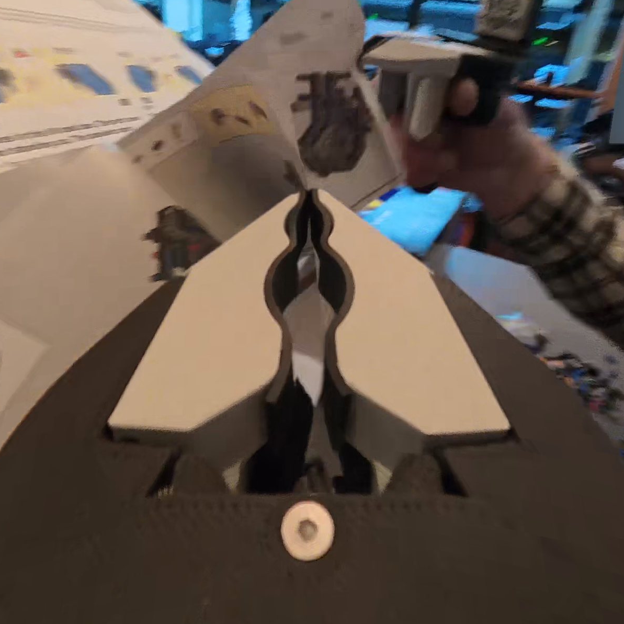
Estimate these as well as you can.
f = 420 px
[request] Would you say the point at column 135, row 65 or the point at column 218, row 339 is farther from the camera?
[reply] The point at column 135, row 65.
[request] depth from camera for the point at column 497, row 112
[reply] About 265 millimeters.
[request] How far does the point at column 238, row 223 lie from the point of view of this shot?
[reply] The depth is 228 millimeters.
